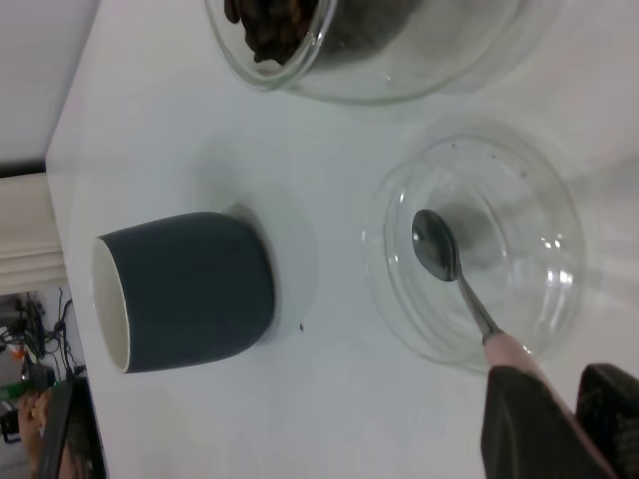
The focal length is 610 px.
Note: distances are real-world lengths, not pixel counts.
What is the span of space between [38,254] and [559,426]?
92.4 cm

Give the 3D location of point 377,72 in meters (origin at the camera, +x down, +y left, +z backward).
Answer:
(-0.073, -0.027, -0.259)

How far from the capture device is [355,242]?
0.291 metres

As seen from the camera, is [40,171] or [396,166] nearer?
[396,166]

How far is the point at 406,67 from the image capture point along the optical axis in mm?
243

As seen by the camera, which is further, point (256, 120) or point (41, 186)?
point (41, 186)

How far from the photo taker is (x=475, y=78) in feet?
0.710

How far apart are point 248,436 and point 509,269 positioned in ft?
0.924

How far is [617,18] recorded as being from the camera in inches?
6.75

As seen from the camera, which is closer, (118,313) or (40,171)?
(118,313)

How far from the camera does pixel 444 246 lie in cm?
22.5

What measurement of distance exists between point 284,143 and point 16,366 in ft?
7.412

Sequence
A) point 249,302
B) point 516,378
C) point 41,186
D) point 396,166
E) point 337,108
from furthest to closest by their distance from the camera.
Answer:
point 41,186
point 249,302
point 337,108
point 396,166
point 516,378

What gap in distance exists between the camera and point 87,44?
2.051 feet

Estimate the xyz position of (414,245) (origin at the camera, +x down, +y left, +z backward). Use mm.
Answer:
(0, -40, -240)

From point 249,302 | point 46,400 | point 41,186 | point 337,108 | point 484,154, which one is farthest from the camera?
point 46,400

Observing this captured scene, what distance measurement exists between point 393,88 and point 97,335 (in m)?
0.659

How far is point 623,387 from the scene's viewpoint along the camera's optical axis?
11.1 cm

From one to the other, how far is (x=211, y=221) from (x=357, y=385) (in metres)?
0.134

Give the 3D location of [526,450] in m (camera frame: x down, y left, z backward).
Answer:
(0.031, -0.032, -0.092)

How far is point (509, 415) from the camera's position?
0.104 m

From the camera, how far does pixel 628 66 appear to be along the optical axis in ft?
0.561

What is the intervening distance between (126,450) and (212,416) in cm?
34.0
